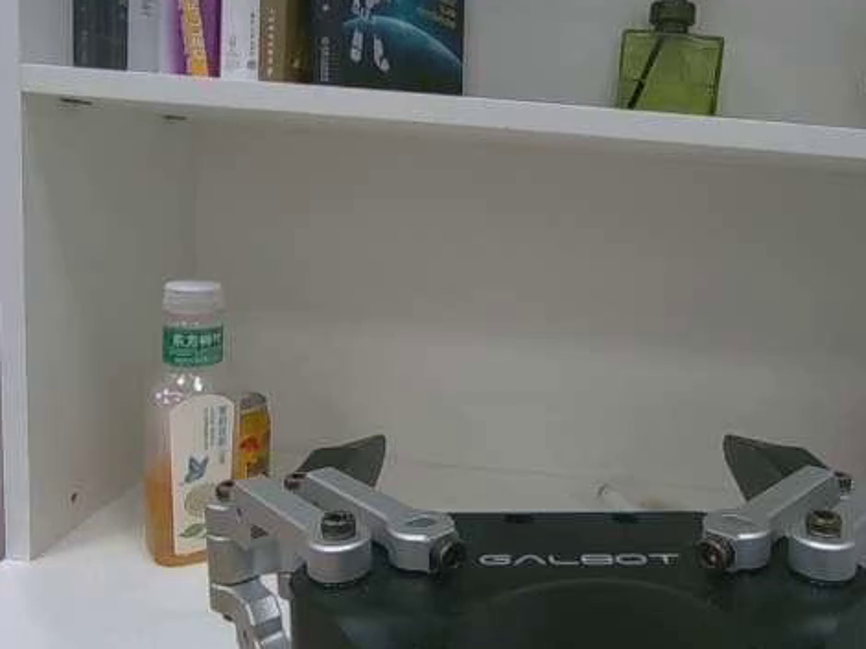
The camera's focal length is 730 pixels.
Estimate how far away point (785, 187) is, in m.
0.69
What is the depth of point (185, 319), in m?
0.51
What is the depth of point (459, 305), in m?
0.71
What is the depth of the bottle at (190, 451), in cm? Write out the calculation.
Actual size ≈ 20.4 cm
Edge pixels: (190, 281), (190, 563)
Apparent size = 563 - 281 = 282 px
Distance from the camera = focal length * actual size / apparent size = 730 * 20.4 / 282 = 52.8 cm
